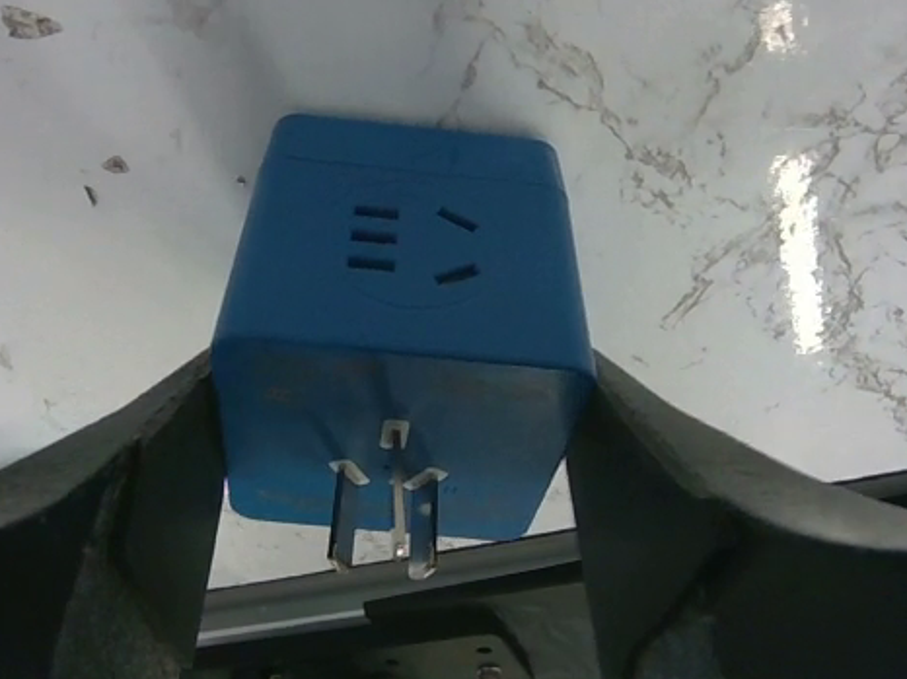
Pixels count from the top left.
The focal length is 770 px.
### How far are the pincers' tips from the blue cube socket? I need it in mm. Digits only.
35

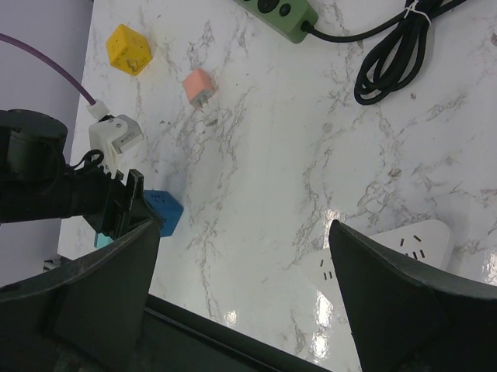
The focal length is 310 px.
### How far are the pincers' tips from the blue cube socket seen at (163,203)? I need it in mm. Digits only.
363

